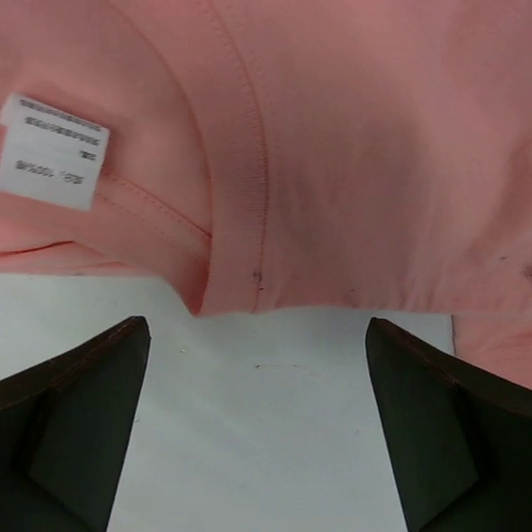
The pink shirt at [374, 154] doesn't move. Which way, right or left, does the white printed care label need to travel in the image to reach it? right
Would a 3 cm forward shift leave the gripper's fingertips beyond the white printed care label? yep
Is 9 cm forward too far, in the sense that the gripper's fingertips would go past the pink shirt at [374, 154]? yep
